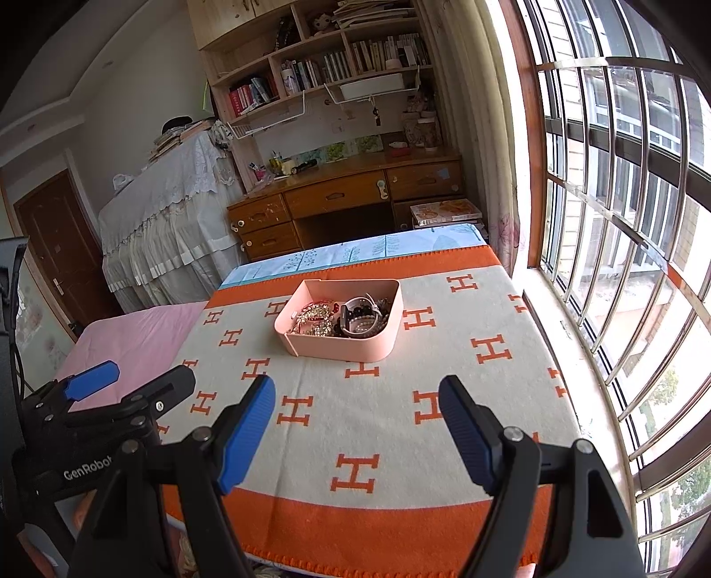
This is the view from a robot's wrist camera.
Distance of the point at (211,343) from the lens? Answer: 19.1 inches
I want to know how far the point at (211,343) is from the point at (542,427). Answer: 22.0 inches
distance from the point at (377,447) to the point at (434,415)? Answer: 2.9 inches
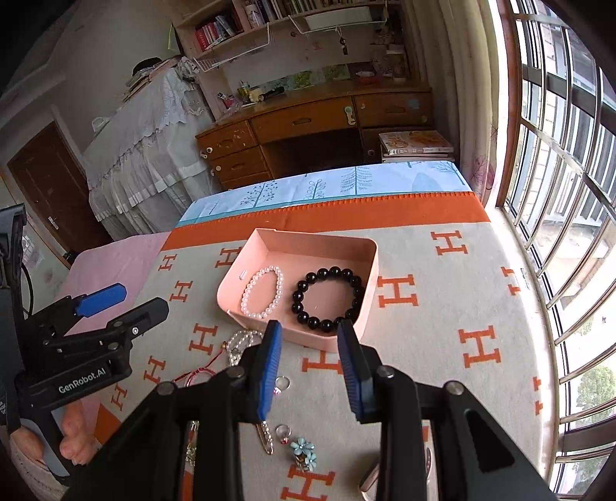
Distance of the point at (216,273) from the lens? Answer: 14.6 inches
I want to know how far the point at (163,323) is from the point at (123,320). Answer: 10.2 inches
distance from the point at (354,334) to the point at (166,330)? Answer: 13.5 inches
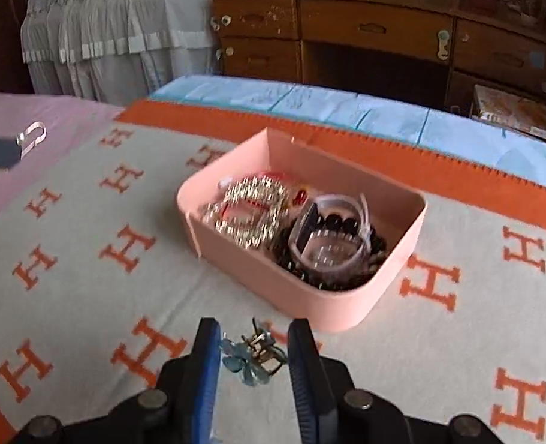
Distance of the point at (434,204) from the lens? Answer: 13.0 inches
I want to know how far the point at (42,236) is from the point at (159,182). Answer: 5.8 inches
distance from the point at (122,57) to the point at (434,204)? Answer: 59.7 inches
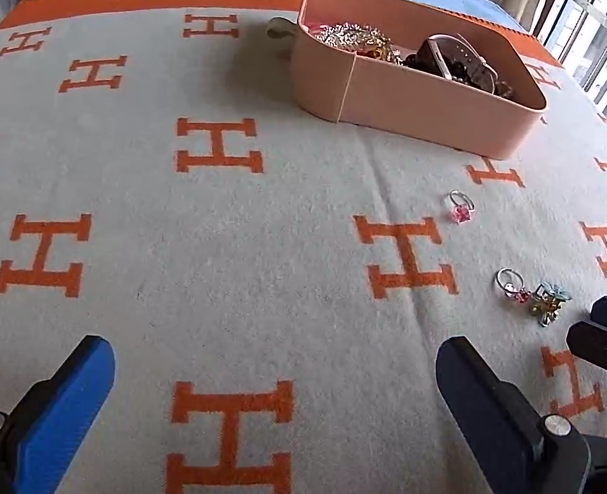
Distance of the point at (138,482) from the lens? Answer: 4.4 inches
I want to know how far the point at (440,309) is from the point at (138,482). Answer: 5.7 inches
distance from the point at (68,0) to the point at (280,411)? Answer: 16.7 inches
